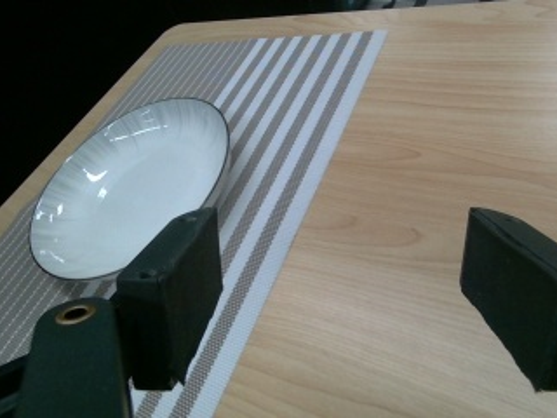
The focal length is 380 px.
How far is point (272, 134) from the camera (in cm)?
32.1
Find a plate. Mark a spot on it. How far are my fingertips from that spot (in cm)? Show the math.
Where the fingertips would meet: at (340, 230), depth: about 11.2 cm
Plate: at (143, 171), depth: about 34.5 cm
Forward = object depth - fingertip depth = 34.5 - 11.2 = 23.3 cm
Right of the fingertips: about -16.2 cm
Down from the fingertips: about -4.0 cm
Straight-line distance = sqrt(forward^2 + right^2 + down^2) = sqrt(23.3^2 + (-16.2)^2 + (-4.0)^2) = 28.7 cm
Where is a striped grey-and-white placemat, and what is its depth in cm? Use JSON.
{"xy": [282, 82], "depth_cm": 36.1}
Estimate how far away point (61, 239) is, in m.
0.303
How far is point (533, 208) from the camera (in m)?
0.215
